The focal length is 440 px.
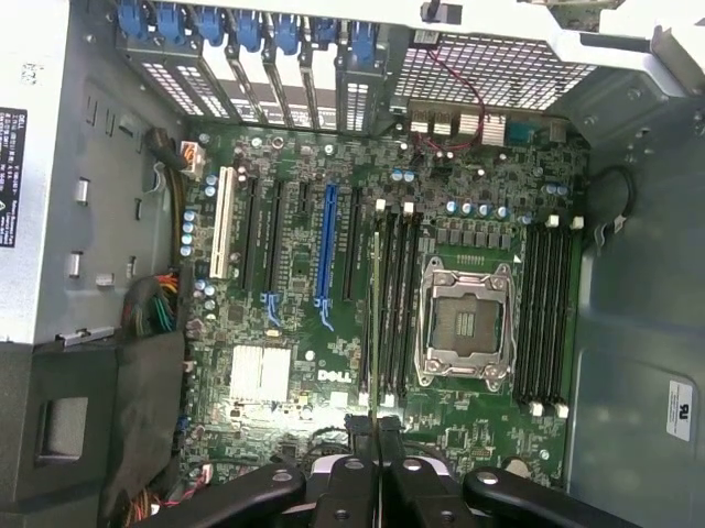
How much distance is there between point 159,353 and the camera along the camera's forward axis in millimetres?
276

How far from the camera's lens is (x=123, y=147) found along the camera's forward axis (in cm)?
26.1

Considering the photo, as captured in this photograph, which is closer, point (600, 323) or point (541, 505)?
point (541, 505)

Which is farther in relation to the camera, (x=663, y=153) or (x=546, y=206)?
(x=546, y=206)

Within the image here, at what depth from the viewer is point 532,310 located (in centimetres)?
34.7

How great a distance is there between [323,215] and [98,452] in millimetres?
216

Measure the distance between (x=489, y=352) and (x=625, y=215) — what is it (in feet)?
0.459

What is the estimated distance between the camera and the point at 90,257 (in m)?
0.238

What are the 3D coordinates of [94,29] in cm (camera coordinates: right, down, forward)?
(-13.1, -12.2, 21.8)

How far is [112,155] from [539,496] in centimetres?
26.5

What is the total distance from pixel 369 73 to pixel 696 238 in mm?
205

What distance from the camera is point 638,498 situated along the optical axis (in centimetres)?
26.2

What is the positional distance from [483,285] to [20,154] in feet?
0.990

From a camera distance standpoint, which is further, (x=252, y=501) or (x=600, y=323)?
(x=600, y=323)

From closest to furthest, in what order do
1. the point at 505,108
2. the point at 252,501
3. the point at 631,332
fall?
the point at 252,501, the point at 631,332, the point at 505,108

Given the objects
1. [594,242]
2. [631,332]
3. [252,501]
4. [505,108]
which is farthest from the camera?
[594,242]

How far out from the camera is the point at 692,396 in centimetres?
23.2

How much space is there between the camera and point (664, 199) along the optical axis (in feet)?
0.872

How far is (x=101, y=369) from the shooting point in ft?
0.722

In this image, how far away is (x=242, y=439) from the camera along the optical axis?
342mm

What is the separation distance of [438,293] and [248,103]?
19.9cm

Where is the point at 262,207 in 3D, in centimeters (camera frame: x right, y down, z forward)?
(-7.1, -4.9, 34.6)

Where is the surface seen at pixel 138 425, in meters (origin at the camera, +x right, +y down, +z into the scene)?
(-0.126, 0.092, 0.254)
